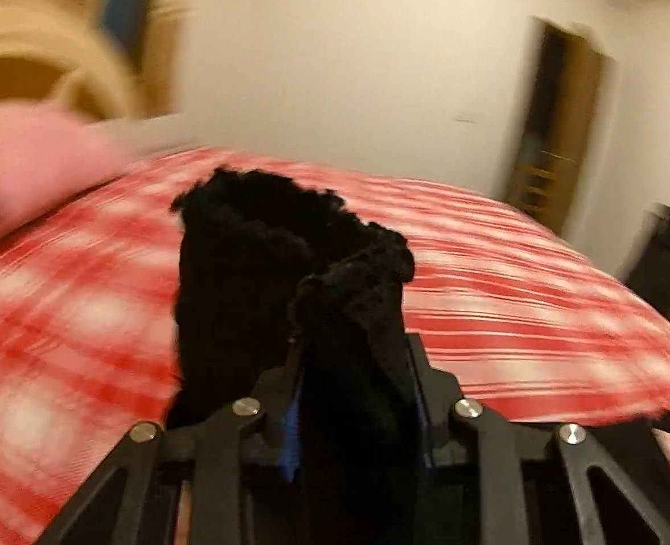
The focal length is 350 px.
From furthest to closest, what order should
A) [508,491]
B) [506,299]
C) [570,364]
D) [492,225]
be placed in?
[492,225]
[506,299]
[570,364]
[508,491]

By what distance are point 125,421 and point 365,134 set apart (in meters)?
2.247

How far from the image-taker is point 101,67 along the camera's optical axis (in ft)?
3.311

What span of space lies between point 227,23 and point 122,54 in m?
0.715

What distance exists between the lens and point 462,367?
381 millimetres

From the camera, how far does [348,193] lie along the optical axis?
1.061m

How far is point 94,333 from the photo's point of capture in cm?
29.8

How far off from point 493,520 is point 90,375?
1.079 ft

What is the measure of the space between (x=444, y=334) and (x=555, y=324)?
0.239 meters

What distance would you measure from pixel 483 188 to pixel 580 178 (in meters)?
1.026

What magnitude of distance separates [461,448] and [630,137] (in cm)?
321.1

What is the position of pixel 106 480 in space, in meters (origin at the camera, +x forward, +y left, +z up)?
(0.053, 0.049, -0.045)

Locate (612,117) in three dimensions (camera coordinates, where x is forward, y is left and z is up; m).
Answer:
(2.117, -2.424, 1.342)

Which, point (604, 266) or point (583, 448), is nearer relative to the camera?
point (583, 448)

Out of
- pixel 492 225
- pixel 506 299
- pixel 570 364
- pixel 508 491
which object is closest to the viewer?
pixel 508 491

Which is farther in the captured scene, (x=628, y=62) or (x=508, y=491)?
(x=628, y=62)

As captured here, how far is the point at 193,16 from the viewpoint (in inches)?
57.82

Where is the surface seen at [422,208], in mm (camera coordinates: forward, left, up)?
(1074, -278, 204)

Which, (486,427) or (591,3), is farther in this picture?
(591,3)

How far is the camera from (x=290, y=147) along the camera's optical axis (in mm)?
2125

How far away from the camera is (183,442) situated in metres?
0.071

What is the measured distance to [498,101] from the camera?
2.192m

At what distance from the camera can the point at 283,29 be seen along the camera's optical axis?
1788mm
